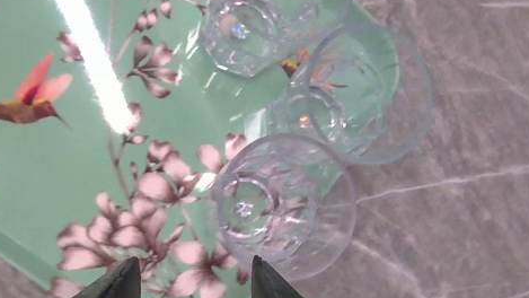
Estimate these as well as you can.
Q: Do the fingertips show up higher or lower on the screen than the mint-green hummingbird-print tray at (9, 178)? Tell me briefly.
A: The fingertips are lower in the image.
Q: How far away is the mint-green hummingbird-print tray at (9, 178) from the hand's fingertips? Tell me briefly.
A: Distance is 8.1 inches.
